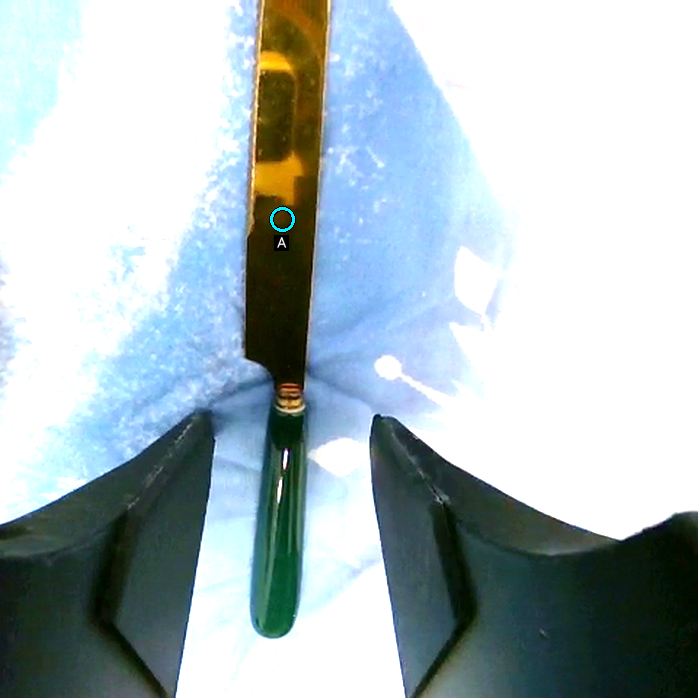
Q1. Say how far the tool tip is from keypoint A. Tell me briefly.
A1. It's 2.1 in.

